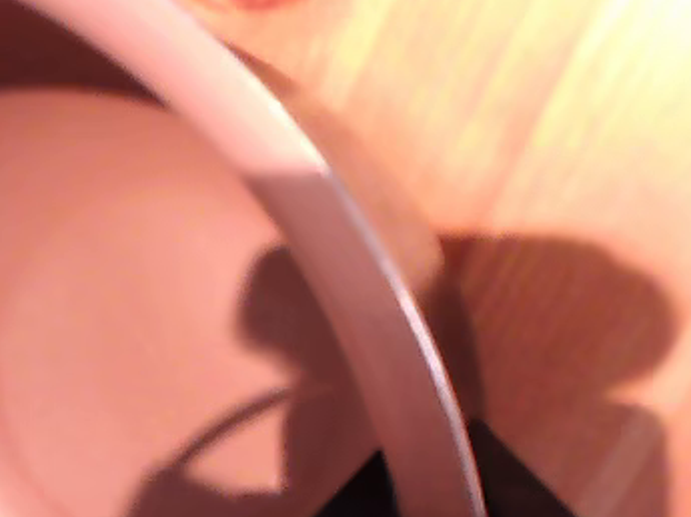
**Is pixel (x=435, y=215) nearer than 330 millimetres to the camera or not? Answer yes or no.**
yes

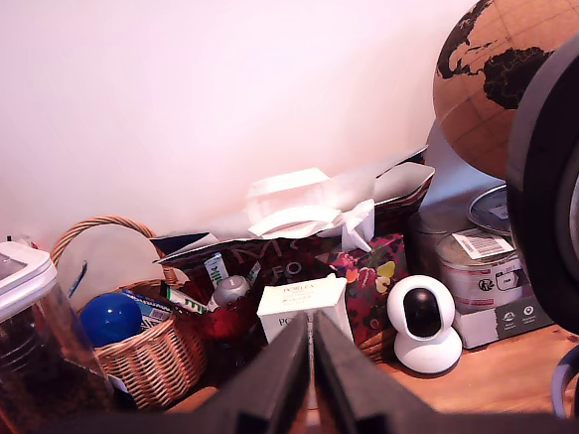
**Is pixel (x=293, y=46) nearer than 500 millimetres to the camera or not? Answer yes or no.**
no

